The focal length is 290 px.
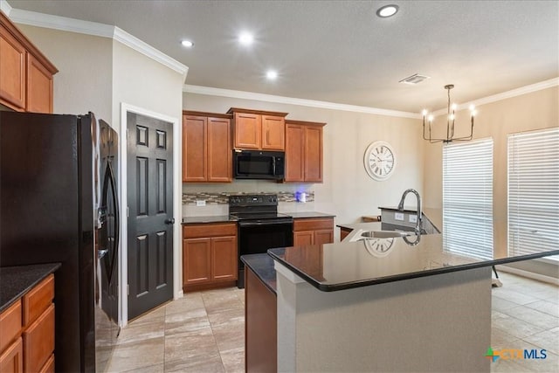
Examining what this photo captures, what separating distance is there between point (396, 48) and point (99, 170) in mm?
2893

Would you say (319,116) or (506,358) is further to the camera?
(319,116)

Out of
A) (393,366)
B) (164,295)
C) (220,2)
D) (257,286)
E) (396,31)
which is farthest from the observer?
(164,295)

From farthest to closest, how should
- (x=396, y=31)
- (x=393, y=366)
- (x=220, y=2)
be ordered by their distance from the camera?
1. (x=396, y=31)
2. (x=220, y=2)
3. (x=393, y=366)

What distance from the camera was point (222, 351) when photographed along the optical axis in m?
2.35

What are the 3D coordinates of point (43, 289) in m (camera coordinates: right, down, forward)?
(-1.27, 0.55, 1.56)

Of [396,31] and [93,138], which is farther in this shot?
[396,31]

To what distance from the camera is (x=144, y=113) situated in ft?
9.53

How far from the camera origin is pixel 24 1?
222 centimetres

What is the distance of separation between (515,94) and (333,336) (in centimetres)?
488

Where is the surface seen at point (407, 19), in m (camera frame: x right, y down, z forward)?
(1.07, -1.39, 2.42)

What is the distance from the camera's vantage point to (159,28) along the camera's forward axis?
102 inches

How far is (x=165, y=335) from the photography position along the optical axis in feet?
8.52

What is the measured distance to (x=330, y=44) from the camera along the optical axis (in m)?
2.88

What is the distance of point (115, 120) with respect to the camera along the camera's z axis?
2.64 meters

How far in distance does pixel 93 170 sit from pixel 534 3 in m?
3.37

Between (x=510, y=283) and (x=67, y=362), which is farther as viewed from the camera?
(x=510, y=283)

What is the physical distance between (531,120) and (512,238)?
170cm

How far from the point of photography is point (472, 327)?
54.3 inches

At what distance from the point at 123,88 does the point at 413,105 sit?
4478 mm

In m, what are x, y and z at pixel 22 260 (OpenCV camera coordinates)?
(-1.50, 0.43, 1.70)

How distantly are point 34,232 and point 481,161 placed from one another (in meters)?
5.57

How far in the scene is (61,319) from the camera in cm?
173
